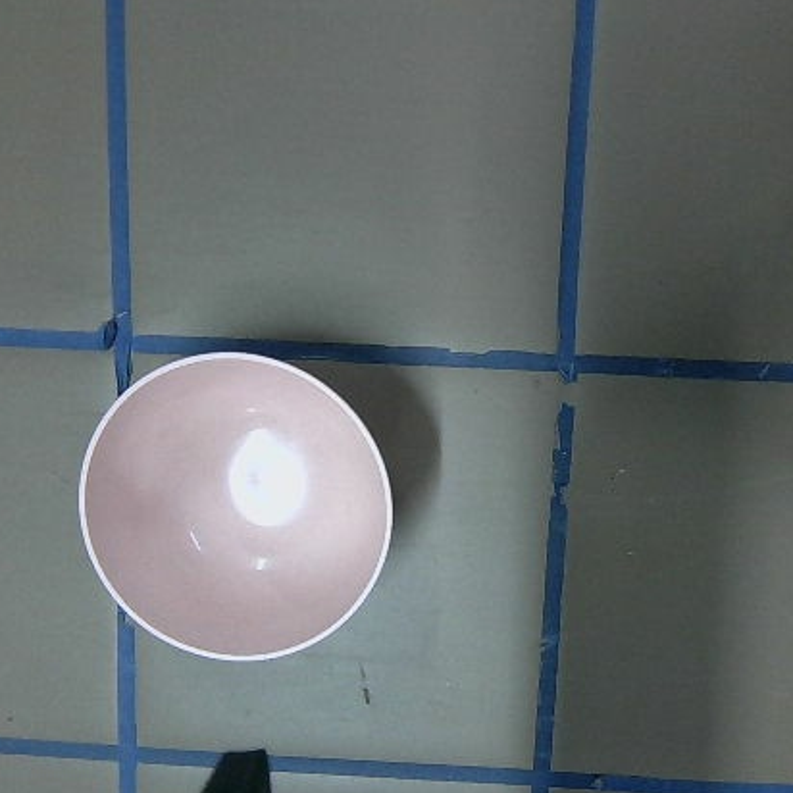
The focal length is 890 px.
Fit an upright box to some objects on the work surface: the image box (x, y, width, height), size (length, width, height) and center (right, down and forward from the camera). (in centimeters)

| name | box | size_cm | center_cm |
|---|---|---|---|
| pink bowl | [79, 354, 314, 306] | [14.5, 13.8, 7.1] | [-7.4, 5.2, 46.1] |

